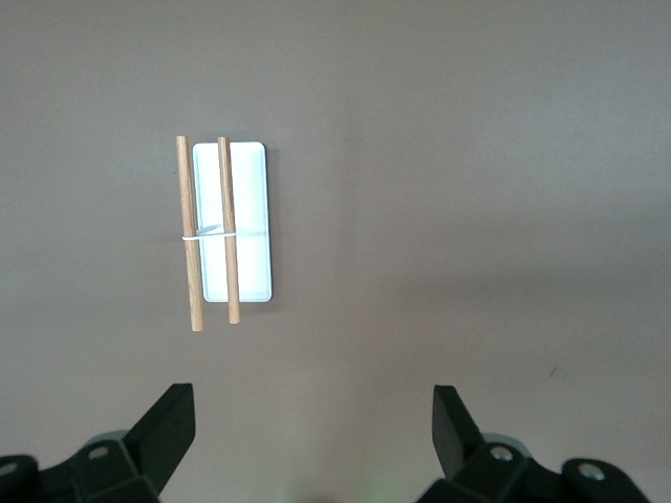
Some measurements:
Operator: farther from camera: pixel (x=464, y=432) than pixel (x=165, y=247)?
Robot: no
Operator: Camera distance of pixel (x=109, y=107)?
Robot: 596 millimetres
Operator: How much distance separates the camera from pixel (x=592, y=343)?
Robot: 631 millimetres
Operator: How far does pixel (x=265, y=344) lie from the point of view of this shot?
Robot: 646 millimetres
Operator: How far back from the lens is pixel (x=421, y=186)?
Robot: 601 millimetres
